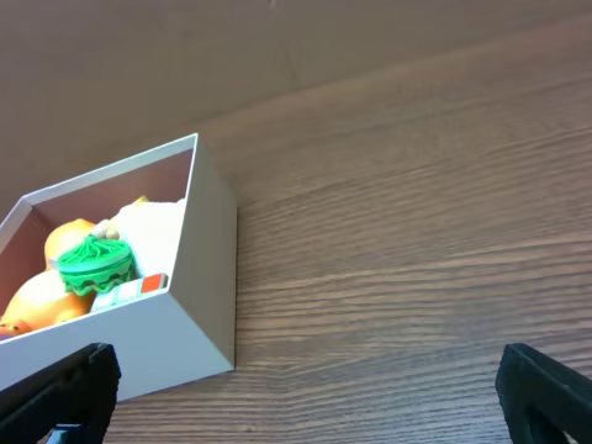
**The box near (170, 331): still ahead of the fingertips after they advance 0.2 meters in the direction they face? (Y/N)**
N

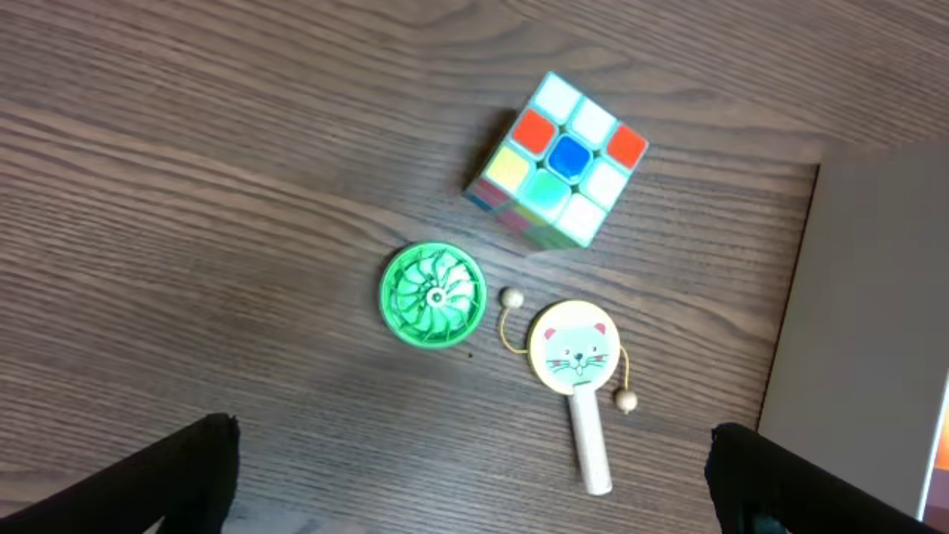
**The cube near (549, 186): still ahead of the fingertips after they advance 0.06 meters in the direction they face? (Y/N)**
Y

